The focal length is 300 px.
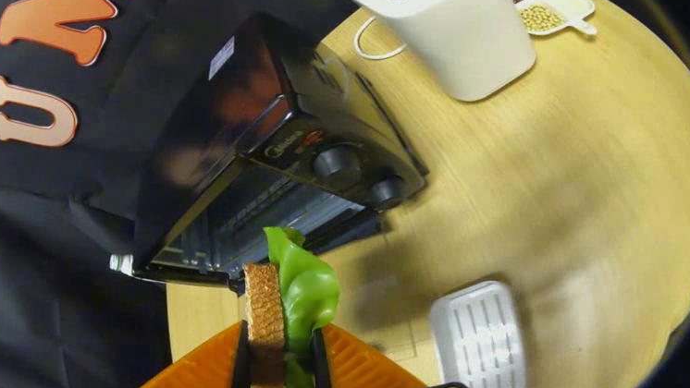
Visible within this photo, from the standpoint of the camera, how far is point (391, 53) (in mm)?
388

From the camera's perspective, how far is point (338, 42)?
18.82 inches

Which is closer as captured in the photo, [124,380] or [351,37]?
[351,37]

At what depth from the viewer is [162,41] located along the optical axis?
455mm

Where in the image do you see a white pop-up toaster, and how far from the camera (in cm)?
(439,18), 18.9 cm

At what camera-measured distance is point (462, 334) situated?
0.773 ft

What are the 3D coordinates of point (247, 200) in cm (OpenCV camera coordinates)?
(-13.8, 1.1, 41.4)

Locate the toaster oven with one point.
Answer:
[277, 162]

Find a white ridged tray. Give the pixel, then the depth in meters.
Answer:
(479,342), 0.224 meters

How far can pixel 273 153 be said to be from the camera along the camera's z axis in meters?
0.186

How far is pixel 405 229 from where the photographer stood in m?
0.309

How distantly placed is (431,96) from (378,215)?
17.2 cm

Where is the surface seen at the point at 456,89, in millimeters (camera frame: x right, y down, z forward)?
(118, -120, 278)

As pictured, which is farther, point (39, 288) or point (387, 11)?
point (39, 288)

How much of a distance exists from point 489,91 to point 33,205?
1.327 m

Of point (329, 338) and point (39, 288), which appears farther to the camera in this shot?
point (39, 288)

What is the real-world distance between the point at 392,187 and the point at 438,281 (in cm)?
11.4

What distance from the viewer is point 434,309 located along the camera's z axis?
261mm

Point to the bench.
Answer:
[583,162]

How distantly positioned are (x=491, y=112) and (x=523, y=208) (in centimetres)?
11.7

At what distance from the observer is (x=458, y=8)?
179 millimetres
